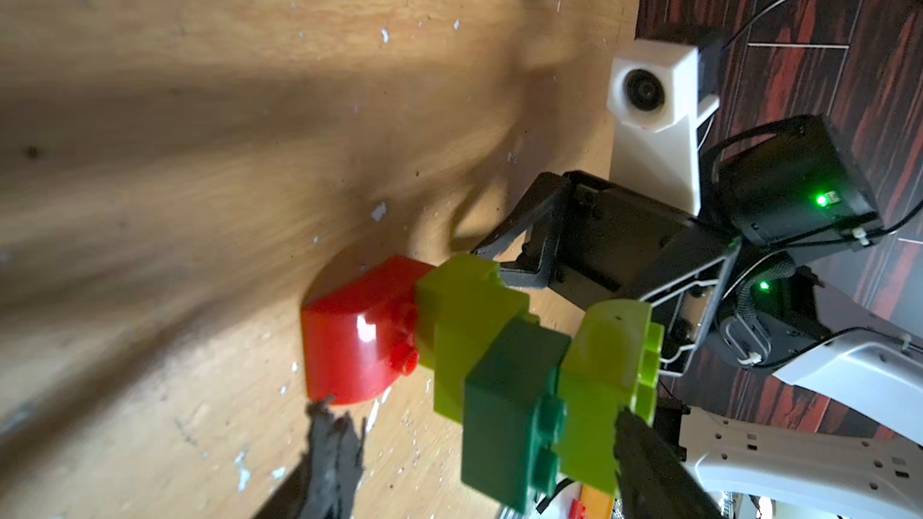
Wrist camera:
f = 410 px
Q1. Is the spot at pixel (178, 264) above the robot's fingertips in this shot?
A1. Yes.

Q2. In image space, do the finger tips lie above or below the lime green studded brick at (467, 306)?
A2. Below.

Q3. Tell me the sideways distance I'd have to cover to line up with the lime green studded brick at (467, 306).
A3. 0.4 cm left.

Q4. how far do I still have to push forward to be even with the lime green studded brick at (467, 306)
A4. 4.6 cm.

